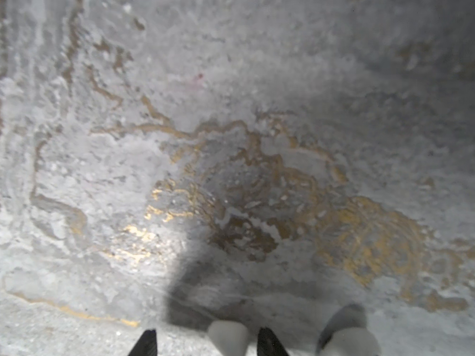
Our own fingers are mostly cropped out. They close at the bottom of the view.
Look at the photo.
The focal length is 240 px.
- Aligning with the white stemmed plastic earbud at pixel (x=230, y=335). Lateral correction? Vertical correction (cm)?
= right: 0.8 and up: 0.2
